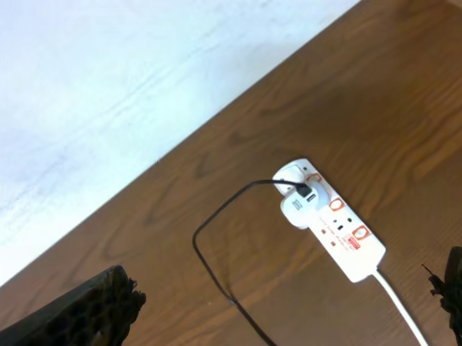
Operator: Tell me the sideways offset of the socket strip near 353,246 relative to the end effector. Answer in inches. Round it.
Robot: Right 4 in
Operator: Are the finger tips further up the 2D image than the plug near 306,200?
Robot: Nope
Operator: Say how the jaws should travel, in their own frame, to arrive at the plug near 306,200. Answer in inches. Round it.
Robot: Right 2 in; down 6 in; forward 12 in
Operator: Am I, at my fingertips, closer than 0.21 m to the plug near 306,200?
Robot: Nope
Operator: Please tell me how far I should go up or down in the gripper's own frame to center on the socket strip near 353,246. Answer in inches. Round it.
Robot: Down 8 in
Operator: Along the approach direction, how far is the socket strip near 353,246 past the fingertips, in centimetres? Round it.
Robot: About 28 cm
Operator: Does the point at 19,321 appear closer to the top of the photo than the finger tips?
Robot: Nope
